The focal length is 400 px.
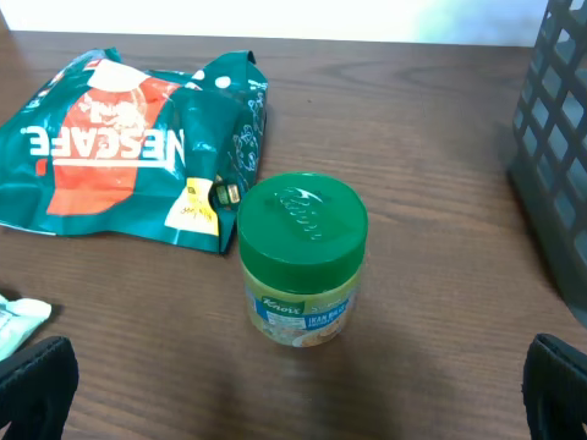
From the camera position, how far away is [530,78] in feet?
1.059

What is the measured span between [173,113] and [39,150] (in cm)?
10.4

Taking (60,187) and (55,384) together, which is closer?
(55,384)

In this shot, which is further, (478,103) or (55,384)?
(478,103)

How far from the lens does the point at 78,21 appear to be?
23.15 inches

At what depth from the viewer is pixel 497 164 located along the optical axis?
0.366 metres

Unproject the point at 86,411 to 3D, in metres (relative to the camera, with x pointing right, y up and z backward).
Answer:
(-0.113, -0.105, -0.207)

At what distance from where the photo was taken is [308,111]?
427mm

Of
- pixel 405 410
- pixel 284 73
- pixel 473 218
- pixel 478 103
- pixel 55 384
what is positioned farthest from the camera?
pixel 284 73

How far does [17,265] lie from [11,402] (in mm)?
255

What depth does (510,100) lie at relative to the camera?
0.446 metres

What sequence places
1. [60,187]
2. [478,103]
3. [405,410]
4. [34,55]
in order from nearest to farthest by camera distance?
[405,410] < [60,187] < [478,103] < [34,55]

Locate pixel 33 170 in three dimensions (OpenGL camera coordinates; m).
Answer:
(-0.196, 0.037, -0.284)

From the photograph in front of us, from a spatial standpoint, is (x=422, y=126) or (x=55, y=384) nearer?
(x=55, y=384)

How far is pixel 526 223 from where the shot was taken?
316 millimetres

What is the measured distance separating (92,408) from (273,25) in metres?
0.528

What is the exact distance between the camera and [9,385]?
2.68 inches

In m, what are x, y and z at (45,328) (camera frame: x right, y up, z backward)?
(-0.158, -0.069, -0.241)

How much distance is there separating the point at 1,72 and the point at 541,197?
62.5 centimetres

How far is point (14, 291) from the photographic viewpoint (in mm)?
260

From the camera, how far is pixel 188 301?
259 mm

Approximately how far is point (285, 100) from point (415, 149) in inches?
6.04

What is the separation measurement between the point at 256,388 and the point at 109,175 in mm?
183
